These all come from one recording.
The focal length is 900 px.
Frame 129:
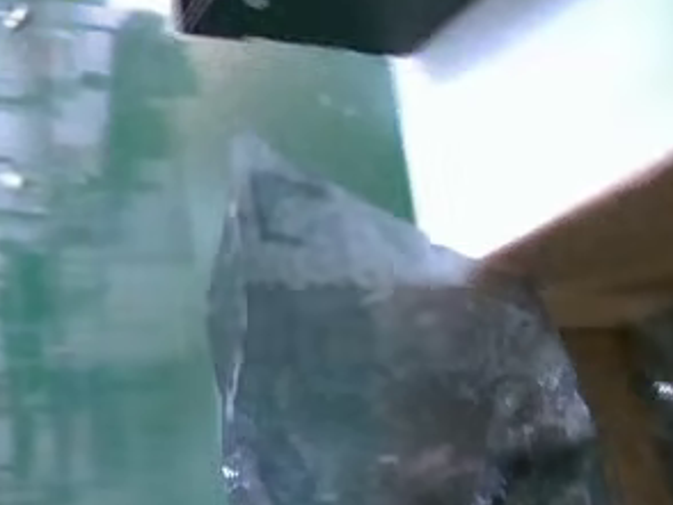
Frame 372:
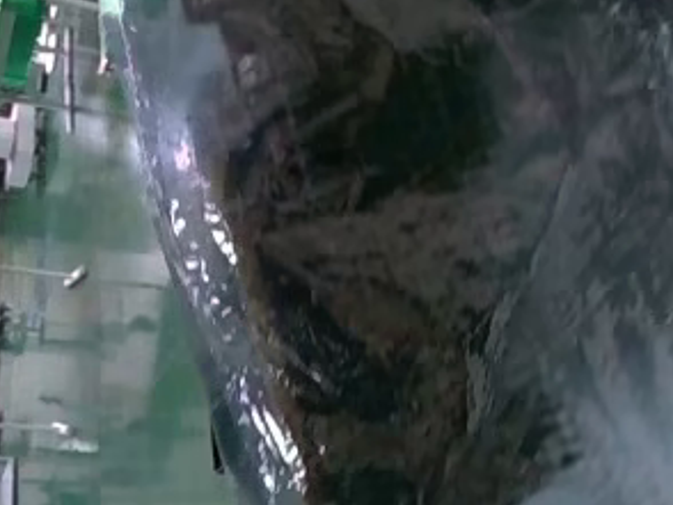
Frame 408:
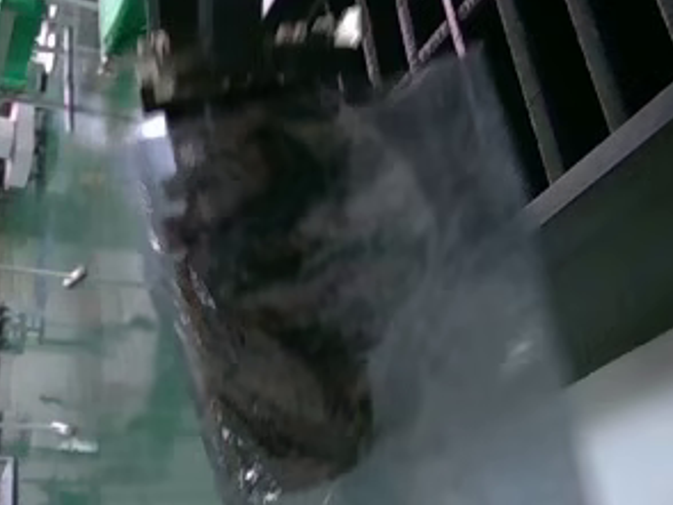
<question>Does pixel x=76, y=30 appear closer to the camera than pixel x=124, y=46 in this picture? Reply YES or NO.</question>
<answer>NO</answer>
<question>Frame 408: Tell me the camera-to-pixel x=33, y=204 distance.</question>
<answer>Looks like 6.71 m.</answer>
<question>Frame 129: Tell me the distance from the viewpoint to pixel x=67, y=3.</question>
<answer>4.18 m or so.</answer>
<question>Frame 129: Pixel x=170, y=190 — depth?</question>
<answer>About 3.07 m from the camera.</answer>
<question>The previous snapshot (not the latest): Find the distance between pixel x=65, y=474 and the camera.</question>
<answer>Looks like 5.05 m.</answer>
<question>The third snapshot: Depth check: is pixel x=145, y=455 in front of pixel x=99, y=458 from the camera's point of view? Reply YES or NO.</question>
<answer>YES</answer>
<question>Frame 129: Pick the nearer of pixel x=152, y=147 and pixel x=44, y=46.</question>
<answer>Pixel x=152, y=147.</answer>
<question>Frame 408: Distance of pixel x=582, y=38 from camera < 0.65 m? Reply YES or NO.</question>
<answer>YES</answer>
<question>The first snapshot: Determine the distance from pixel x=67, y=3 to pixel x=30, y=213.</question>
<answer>Around 1.16 m.</answer>
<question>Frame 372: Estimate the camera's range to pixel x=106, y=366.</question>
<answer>Somewhere near 4.56 m.</answer>
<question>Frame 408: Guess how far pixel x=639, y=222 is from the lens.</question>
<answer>I'd say 0.39 m.</answer>
